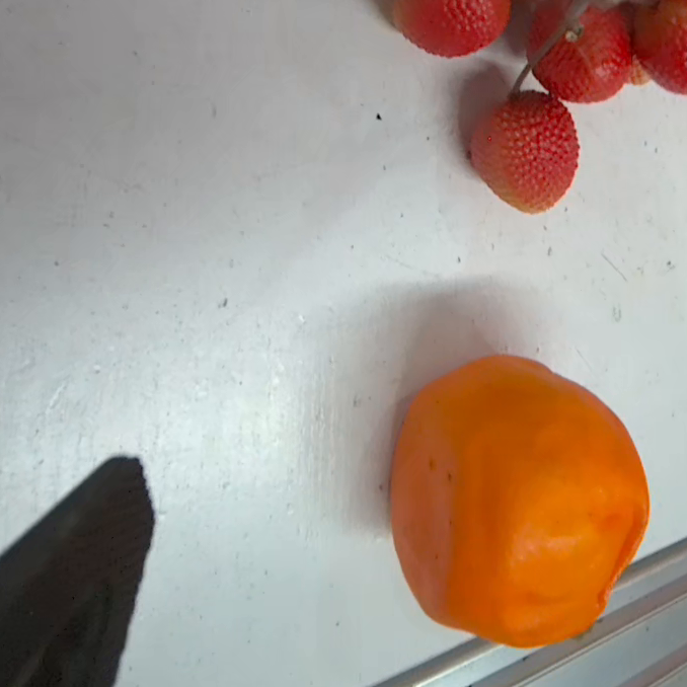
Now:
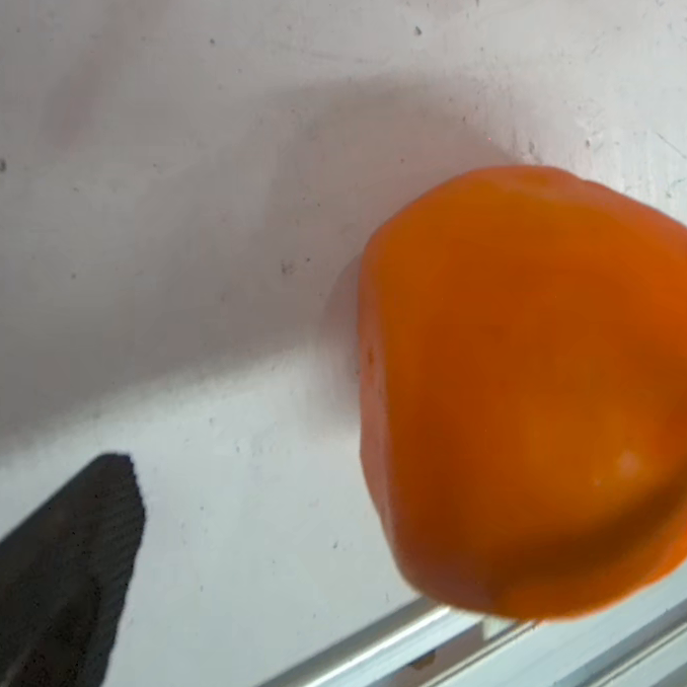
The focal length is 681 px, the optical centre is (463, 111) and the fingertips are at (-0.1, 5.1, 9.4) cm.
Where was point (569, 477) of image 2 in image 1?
[552, 541]
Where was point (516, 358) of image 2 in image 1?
[531, 466]
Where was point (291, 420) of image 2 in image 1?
[333, 515]
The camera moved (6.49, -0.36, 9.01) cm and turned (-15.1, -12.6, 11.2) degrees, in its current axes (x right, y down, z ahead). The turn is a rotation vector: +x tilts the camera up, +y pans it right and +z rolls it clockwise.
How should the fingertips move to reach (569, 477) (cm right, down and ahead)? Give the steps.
Match in image 1: (552, 541)
Lens distortion: small
With the camera's turn undone = (552, 541) rotated by (15.1, 12.6, -11.2) degrees = (754, 303)
Parallax in x = 754 - 569 = 185 px
Pixels from centre = 754 - 463 = 291 px
Depth = (focal length * move right - pixels from centre * move ahead) / parallax = (681 * 6.49 - 291 * 9.01) / 185 = (4419.69 - 2621.91) / 185 = 1797.78 / 185 = 9.7 cm
Right of the camera: about 1.5 cm
Down from the camera: about 4.9 cm
From the fingertips = (right, down, depth) - fingertips = (1.5, 4.9, 9.7) - (-0.1, 5.1, 9.4) = (1.6, -0.2, 0.3) cm
Between the fingers? yes
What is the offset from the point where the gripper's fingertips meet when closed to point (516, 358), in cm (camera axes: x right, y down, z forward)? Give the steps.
Match in image 1: (531, 466)
Lens distortion: small
With the camera's turn undone = (531, 466) rotated by (15.1, 12.6, -11.2) degrees = (724, 242)
Parallax in x = 724 - 516 = 208 px
Pixels from centre = 724 - 463 = 261 px
Depth = (focal length * move right - pixels from centre * move ahead) / parallax = (681 * 6.49 - 261 * 9.01) / 208 = (4419.69 - 2351.61) / 208 = 2068.08 / 208 = 9.9 cm
Right of the camera: about 0.8 cm
Down from the camera: about 3.4 cm
From the fingertips = (right, down, depth) - fingertips = (0.8, 3.4, 9.9) - (-0.1, 5.1, 9.4) = (0.9, -1.7, 0.5) cm
Between the fingers? maybe
